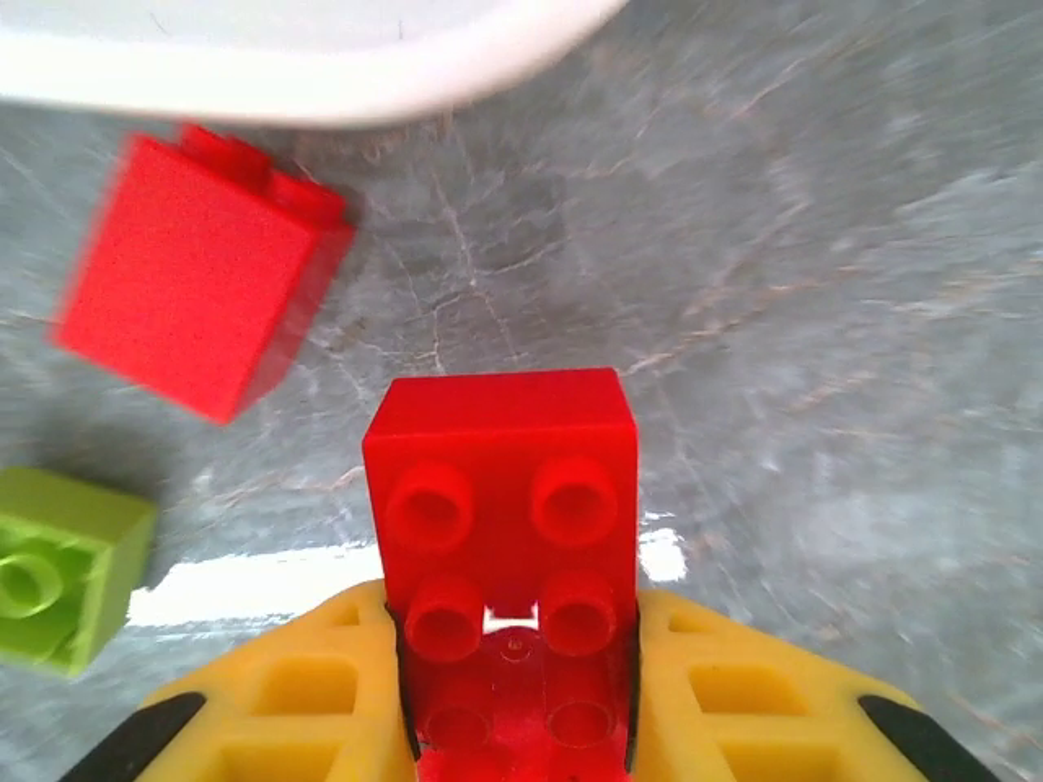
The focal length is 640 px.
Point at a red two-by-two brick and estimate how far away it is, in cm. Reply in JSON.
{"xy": [215, 253], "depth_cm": 10.3}
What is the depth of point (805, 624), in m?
0.16
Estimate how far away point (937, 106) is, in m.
0.13
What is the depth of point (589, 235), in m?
0.14
